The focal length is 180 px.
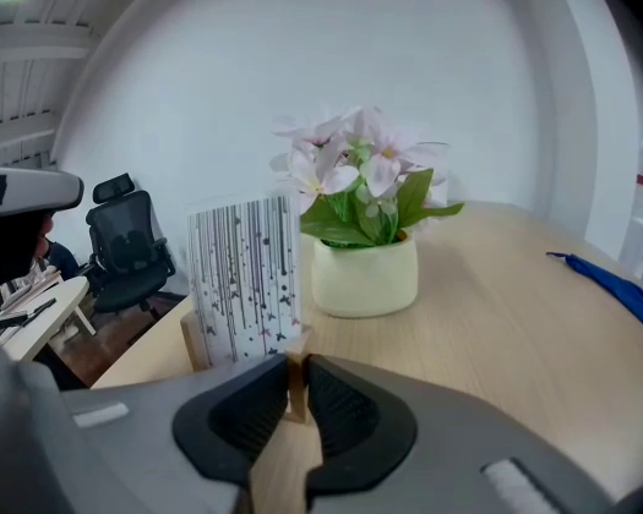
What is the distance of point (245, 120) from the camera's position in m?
0.725

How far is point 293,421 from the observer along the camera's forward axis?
0.107 metres

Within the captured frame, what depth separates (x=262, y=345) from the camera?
10.8cm

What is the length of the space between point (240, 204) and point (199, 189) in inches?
44.17

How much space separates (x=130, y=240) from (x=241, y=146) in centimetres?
112.7

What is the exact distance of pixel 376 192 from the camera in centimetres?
11.5

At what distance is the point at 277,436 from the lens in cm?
8.9

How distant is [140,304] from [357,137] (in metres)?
1.428

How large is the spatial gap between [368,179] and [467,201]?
850mm

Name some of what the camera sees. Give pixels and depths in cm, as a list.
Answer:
- striped card (244, 278): 11.0 cm

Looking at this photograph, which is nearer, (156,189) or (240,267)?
(240,267)

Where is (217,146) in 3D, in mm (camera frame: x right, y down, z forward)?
(-527, -590, 798)

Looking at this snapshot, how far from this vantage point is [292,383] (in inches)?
3.94

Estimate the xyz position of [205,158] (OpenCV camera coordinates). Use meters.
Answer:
(-0.624, -0.556, 0.837)

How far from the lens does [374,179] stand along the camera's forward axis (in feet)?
0.375

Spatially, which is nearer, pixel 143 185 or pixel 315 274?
pixel 315 274

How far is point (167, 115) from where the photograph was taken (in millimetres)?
733

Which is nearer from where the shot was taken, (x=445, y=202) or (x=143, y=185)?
(x=445, y=202)
